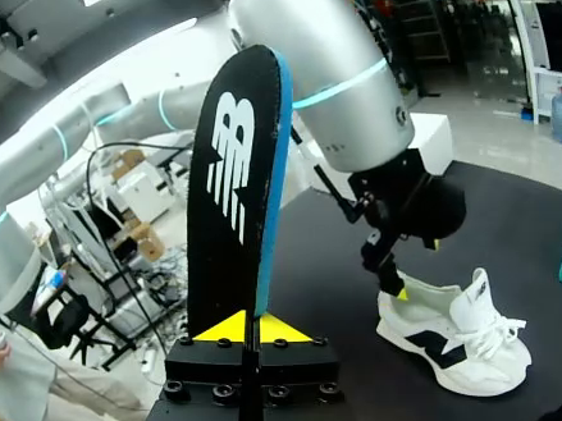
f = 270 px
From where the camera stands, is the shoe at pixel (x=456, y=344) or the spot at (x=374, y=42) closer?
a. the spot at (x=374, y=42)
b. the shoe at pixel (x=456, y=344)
a
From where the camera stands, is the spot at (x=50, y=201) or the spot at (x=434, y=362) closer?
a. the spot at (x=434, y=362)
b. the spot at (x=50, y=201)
a
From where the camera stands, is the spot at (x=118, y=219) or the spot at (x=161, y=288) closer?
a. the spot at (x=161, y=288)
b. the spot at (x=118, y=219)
a
